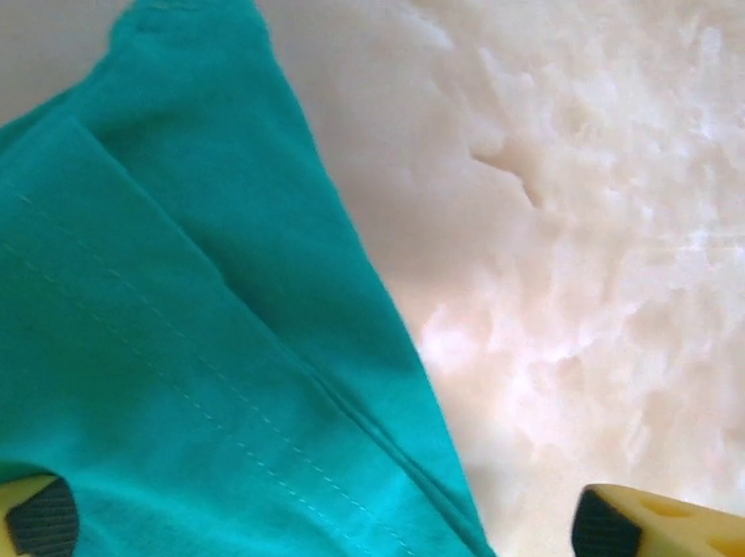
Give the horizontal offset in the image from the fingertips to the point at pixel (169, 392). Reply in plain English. The left/right displacement of the point at pixel (169, 392) relative to the tool tip is 0.030 metres to the left.
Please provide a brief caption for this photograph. Stitched fabric on a pale surface
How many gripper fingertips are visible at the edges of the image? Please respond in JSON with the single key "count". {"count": 2}
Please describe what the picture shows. A piece of teal fabric with two lines of stitching lies on a cream, mottled surface, with the yellow and black tips of a gripper visible at the lower corners.
